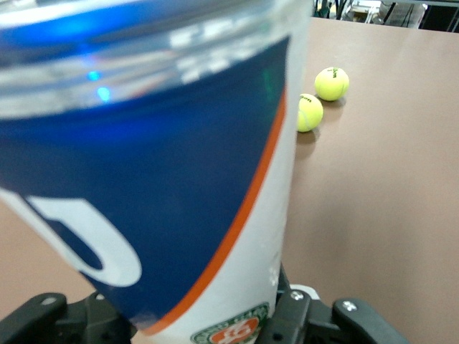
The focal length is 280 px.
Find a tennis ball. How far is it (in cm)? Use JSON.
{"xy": [332, 80], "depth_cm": 54.9}
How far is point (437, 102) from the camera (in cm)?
57.7
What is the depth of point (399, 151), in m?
0.470
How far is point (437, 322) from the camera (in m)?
0.282
